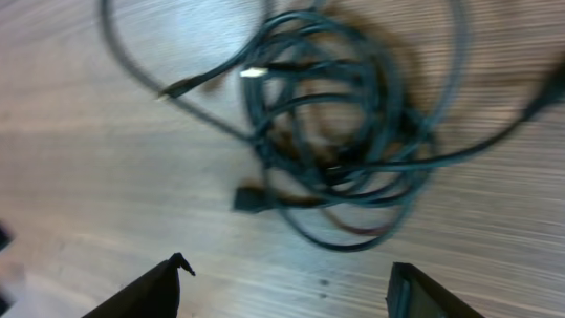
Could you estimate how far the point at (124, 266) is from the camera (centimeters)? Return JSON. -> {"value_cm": 43}
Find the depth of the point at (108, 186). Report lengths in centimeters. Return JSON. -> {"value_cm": 39}
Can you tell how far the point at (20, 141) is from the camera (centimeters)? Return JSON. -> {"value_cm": 45}
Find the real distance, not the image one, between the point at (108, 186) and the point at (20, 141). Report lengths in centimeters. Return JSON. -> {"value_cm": 17}
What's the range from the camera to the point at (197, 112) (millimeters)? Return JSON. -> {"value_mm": 295}
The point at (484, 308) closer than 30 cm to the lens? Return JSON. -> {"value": true}
